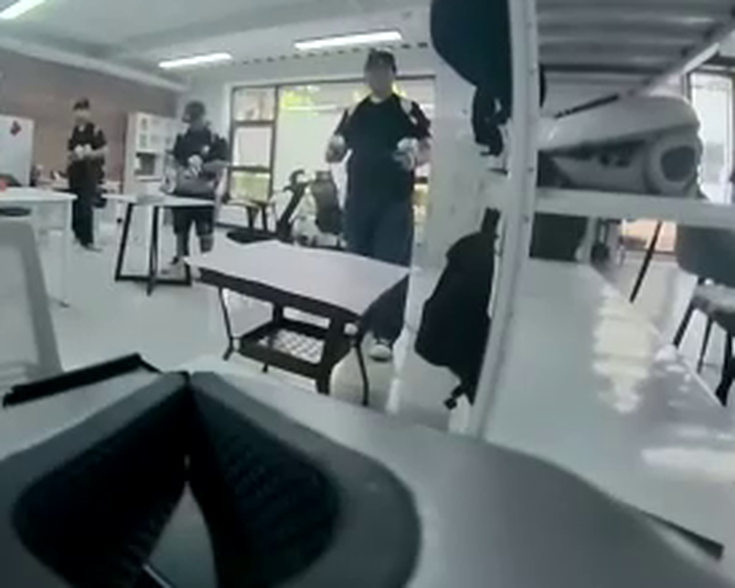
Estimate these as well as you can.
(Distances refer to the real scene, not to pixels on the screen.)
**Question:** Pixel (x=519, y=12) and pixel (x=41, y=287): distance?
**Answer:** 3.2 feet

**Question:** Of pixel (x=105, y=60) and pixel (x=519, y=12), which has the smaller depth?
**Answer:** pixel (x=519, y=12)

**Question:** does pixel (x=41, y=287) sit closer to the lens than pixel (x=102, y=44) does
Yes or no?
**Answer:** yes

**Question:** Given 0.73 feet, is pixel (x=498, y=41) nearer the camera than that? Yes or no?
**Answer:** no

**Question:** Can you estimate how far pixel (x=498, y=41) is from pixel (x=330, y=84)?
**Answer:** 15.3 feet

